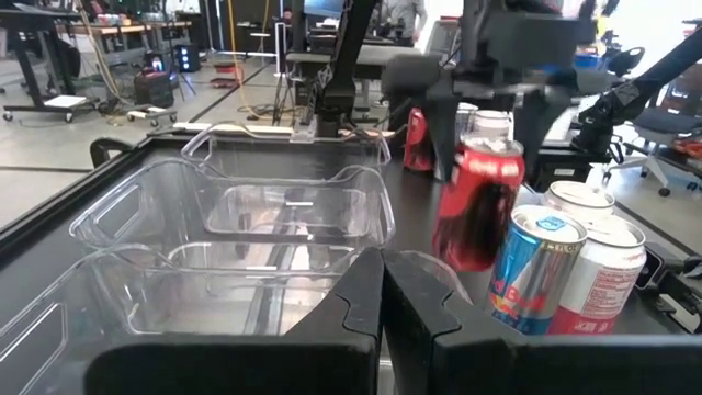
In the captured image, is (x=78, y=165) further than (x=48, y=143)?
No

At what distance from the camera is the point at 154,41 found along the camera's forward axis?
4307 millimetres

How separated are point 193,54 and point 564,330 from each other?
540.4cm

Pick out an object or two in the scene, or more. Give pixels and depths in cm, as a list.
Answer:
- blue can [535, 269]: 24.4 cm

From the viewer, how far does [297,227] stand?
1.575ft

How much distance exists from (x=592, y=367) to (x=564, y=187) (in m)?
0.355

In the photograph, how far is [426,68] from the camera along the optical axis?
27.1cm

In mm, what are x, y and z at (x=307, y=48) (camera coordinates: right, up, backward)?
(-154, 510, -1185)

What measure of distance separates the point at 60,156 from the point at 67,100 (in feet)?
3.794

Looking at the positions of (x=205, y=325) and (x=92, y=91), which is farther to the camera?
(x=92, y=91)

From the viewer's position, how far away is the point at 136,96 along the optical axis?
3.876 metres

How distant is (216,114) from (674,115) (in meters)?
4.249

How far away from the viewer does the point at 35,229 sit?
44.9cm

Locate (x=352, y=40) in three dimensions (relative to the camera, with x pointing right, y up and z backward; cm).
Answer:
(-0.2, 27.5, -60.4)

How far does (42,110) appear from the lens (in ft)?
11.464

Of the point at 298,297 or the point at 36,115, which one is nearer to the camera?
the point at 298,297

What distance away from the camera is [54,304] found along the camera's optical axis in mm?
210

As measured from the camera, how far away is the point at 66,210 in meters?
0.496
